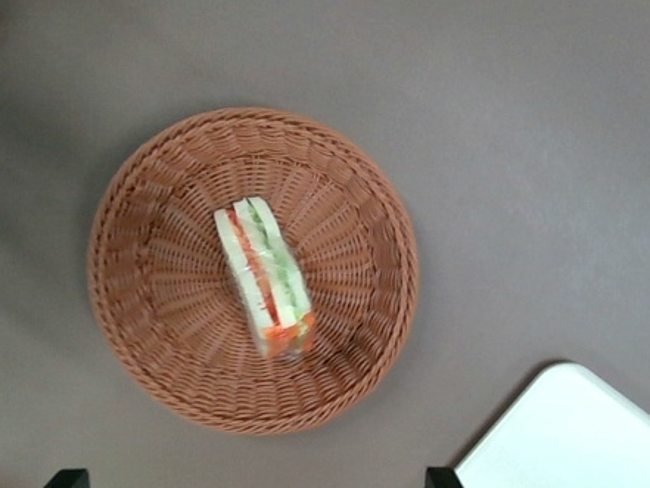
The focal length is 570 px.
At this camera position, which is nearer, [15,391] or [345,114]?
[345,114]

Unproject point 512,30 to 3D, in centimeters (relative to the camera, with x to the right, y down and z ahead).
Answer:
(16.6, -18.8, 51.8)

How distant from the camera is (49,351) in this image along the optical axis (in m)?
0.58

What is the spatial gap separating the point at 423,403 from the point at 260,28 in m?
0.39

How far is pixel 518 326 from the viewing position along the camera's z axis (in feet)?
1.83

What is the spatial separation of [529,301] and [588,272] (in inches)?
2.43

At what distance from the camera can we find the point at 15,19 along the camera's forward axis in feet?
1.74

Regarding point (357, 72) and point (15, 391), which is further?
point (15, 391)

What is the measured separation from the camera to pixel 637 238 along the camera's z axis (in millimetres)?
541

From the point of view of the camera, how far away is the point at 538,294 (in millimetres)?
552

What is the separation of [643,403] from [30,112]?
2.174 feet

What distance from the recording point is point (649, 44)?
0.52 meters

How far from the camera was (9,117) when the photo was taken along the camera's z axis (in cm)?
54.5

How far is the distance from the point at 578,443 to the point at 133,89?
1.832 ft

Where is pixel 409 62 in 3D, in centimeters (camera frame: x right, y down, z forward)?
(7.5, -16.2, 52.5)

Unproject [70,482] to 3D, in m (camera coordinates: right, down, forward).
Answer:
(-0.061, 0.057, 0.132)

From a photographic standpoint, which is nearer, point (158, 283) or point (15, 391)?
point (158, 283)

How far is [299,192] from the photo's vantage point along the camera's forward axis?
53.2cm

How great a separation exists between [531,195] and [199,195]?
31.0cm

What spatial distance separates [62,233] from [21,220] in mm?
42

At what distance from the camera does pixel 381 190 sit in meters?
0.49
